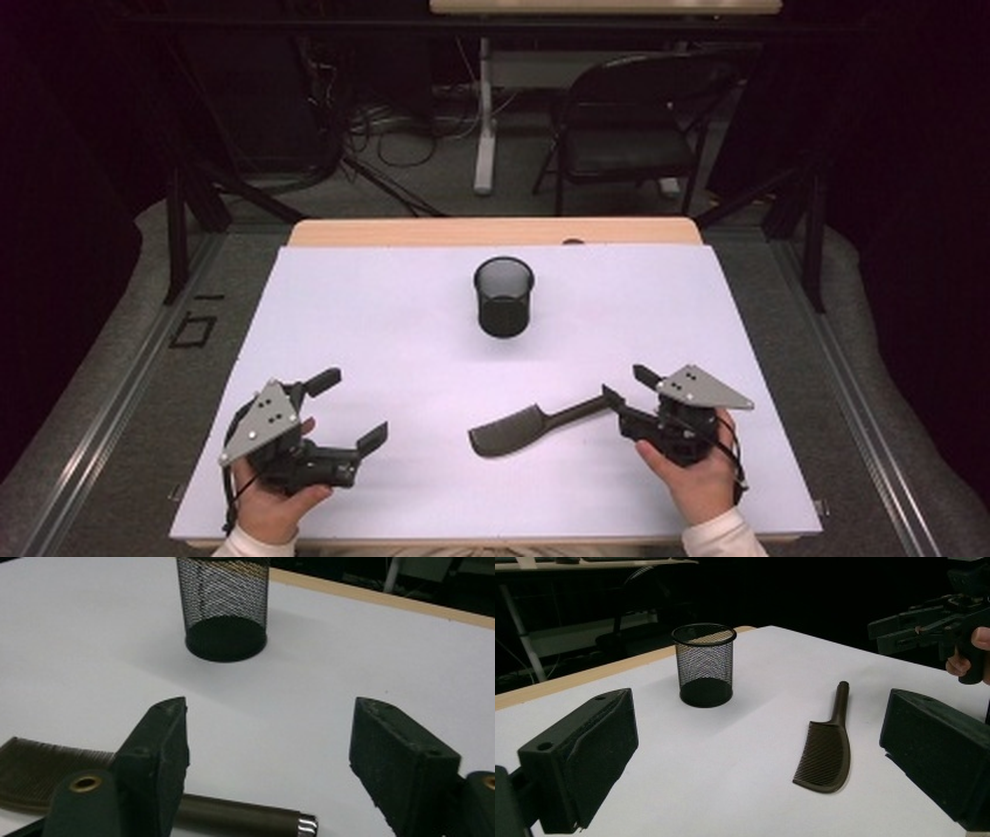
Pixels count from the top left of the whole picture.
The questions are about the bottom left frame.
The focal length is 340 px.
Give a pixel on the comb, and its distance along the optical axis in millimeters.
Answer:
(148, 794), 70 millimeters

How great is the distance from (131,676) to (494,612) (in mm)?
964

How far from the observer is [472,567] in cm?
136.8

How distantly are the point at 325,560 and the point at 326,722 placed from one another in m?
1.674

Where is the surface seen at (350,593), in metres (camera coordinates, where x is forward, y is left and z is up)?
(0.485, -0.147, 0.150)

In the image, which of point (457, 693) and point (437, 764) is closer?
point (437, 764)

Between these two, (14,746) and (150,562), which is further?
(150,562)

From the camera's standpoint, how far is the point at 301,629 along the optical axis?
0.363 meters

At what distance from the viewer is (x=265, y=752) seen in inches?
9.23

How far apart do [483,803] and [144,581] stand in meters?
0.477

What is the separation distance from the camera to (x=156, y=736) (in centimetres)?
7.7

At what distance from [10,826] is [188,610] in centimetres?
20.5

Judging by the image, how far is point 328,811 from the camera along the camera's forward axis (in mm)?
200

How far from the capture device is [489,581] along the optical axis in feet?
3.343

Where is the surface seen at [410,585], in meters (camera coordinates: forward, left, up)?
(1.773, -0.854, 0.587)

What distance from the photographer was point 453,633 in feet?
1.189

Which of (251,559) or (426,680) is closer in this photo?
(251,559)

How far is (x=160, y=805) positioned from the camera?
0.236 ft
